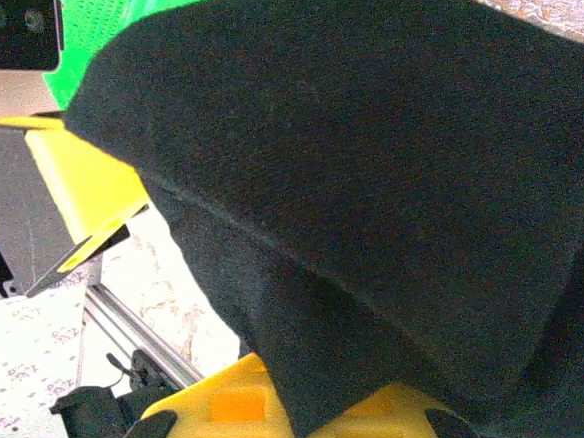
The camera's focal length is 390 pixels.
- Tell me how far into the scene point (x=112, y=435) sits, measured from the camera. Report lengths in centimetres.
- 45.3 cm.
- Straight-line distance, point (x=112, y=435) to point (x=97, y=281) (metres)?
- 0.334 m.
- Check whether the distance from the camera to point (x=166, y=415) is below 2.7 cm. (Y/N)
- N.
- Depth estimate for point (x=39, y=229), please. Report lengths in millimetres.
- 122 mm.
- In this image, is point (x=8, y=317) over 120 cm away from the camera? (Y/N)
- N.
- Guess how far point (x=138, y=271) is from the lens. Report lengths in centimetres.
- 60.7 cm.
